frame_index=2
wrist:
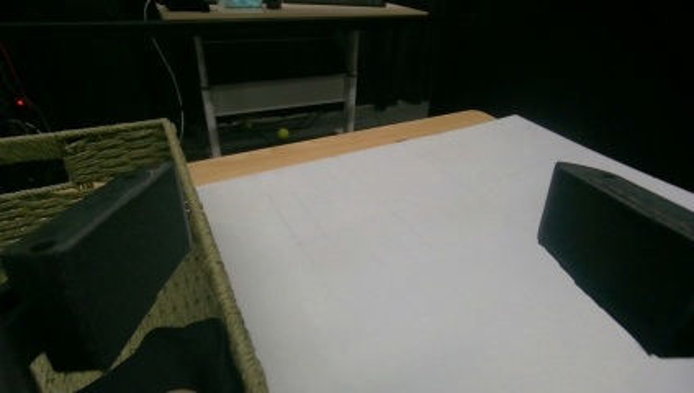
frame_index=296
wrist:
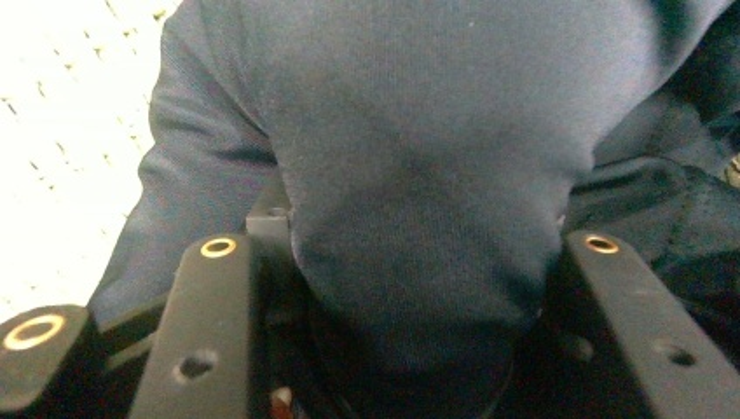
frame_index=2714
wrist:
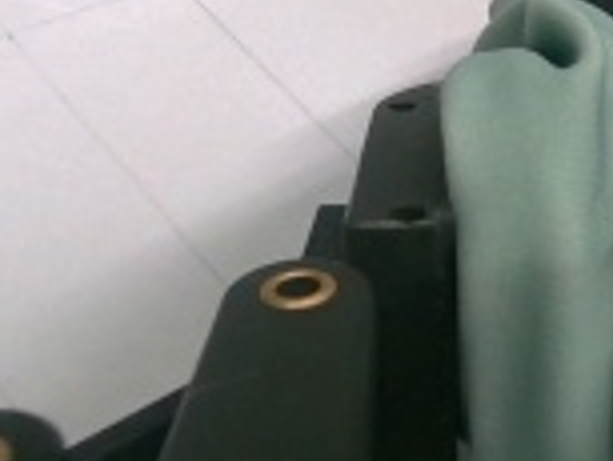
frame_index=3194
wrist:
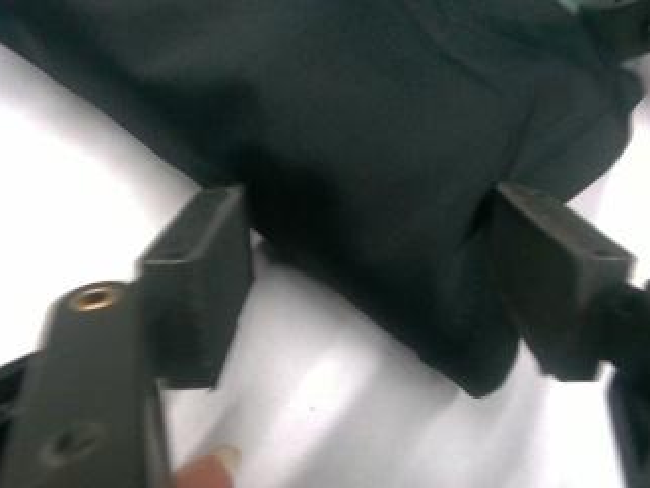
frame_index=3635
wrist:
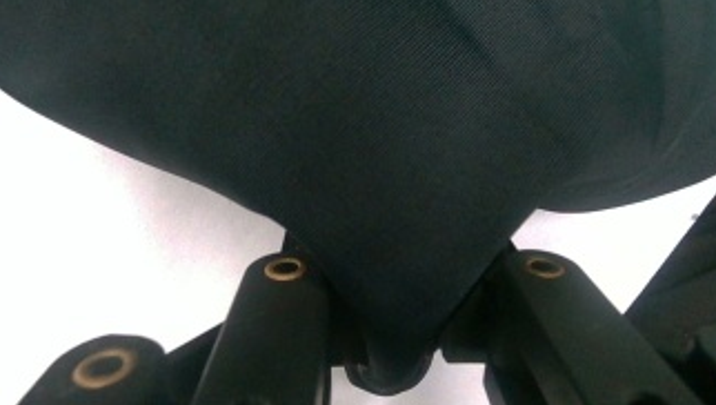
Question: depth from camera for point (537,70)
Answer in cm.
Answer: 8.6

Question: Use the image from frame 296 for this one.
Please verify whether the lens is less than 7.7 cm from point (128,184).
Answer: no

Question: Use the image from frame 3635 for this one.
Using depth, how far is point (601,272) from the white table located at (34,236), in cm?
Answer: 13.5

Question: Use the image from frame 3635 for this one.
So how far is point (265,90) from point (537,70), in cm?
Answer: 4.8

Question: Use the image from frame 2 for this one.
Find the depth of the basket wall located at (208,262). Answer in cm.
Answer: 17.7

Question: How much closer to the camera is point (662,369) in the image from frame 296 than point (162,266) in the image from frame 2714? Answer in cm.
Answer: 7.6

